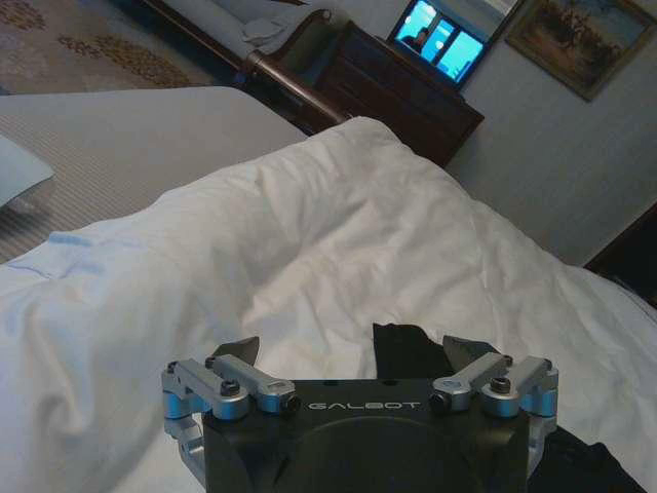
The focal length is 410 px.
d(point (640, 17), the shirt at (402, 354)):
11.5 feet
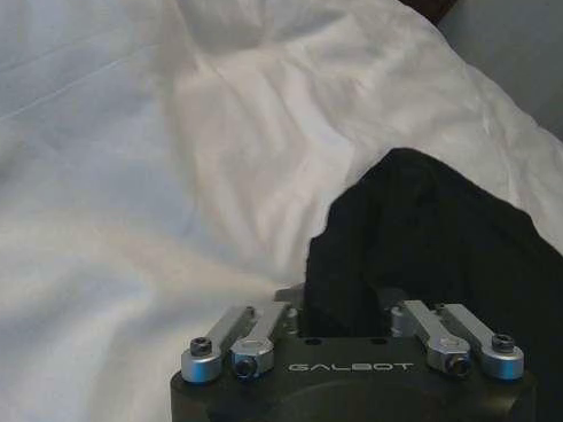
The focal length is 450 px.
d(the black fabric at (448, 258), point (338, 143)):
0.4 feet
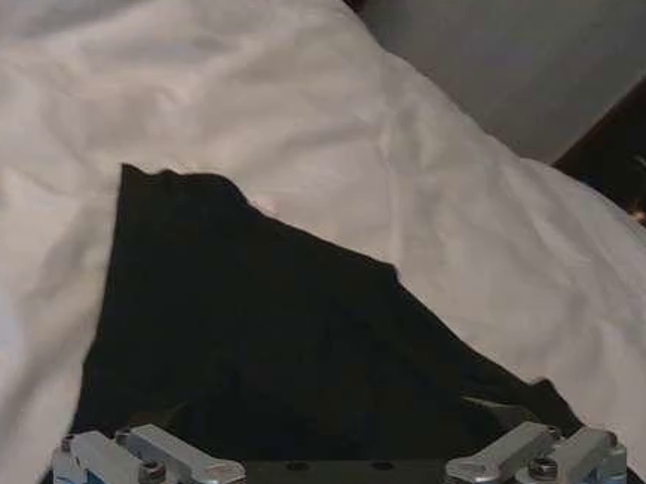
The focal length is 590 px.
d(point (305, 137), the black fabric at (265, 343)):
1.0 feet
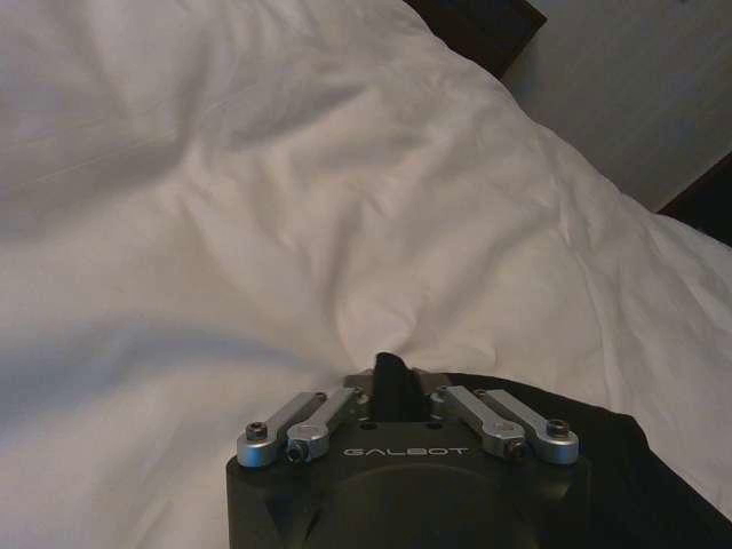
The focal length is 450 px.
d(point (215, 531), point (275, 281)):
0.4 feet
